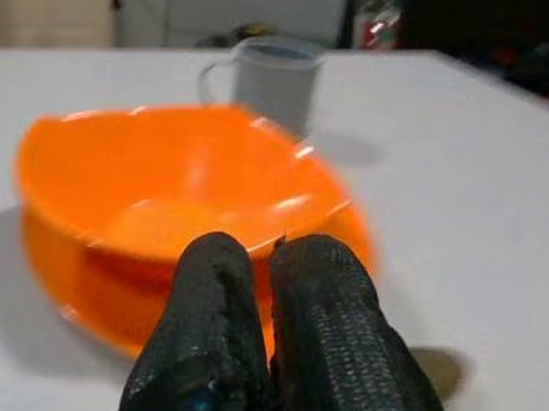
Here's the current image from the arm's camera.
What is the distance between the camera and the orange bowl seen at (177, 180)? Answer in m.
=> About 0.390 m.
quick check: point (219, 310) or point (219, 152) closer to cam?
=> Point (219, 310).
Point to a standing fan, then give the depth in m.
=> Standing fan not visible.
